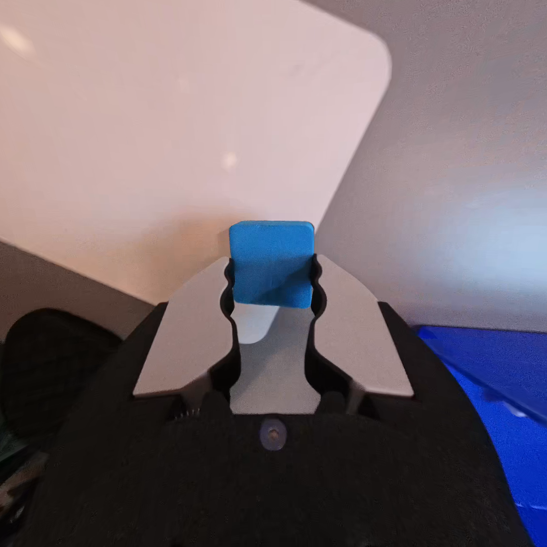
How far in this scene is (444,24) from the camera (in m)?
0.13

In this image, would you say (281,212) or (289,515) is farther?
(281,212)

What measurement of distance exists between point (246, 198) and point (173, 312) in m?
0.11

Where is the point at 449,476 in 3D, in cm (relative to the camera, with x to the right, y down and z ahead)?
(3.4, 3.9, 4.4)

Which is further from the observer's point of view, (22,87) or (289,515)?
(22,87)

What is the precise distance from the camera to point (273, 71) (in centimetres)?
14.8

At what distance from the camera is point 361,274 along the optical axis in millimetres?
180

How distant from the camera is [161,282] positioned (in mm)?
199

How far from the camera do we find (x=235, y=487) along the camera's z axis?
0.139 feet

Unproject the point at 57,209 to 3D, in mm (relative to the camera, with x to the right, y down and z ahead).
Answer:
(-179, -53, 191)

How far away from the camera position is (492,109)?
0.465 ft

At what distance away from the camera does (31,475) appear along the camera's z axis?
5.463 ft

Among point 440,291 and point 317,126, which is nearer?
point 317,126

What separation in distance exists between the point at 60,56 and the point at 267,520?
0.27 m

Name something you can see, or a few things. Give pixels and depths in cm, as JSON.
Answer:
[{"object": "whiteboard", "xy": [148, 133], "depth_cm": 16.7}, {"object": "blue eraser block", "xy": [270, 263], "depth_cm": 13.4}]

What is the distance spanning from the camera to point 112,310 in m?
0.21

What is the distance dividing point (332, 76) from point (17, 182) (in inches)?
10.03

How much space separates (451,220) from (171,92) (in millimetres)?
214
